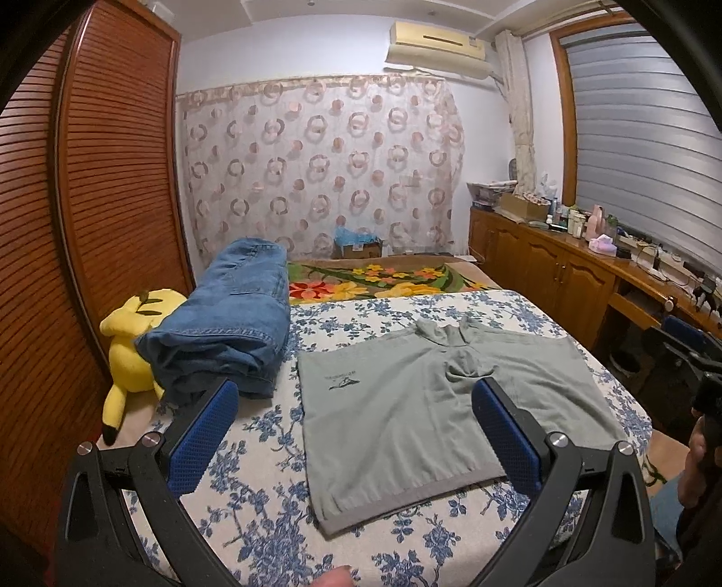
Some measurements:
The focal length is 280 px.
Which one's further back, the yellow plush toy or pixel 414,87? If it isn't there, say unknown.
pixel 414,87
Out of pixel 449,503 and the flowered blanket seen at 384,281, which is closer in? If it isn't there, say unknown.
pixel 449,503
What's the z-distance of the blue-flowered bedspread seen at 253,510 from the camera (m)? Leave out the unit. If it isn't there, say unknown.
0.19
